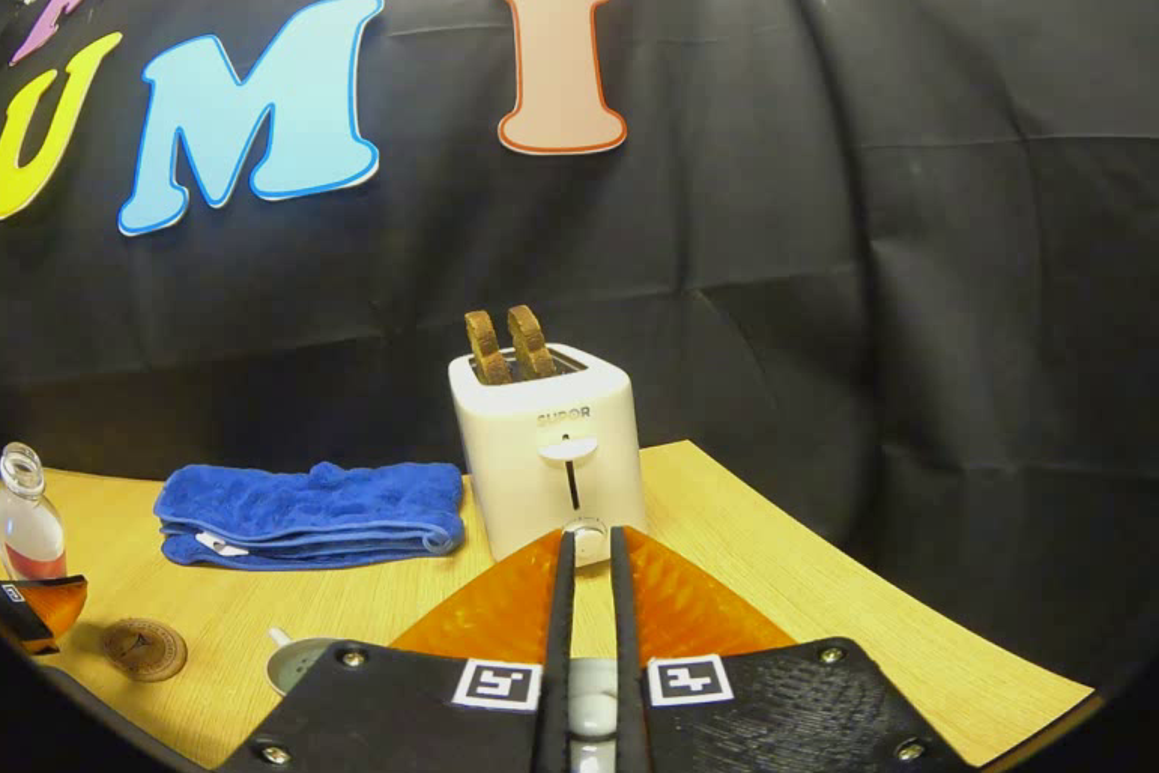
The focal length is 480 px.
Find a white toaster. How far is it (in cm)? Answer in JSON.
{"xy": [547, 427], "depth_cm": 30.0}
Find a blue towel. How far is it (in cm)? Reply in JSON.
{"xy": [334, 518], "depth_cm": 35.2}
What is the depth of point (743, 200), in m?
0.542
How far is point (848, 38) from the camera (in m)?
0.415
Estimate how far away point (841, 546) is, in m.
0.486
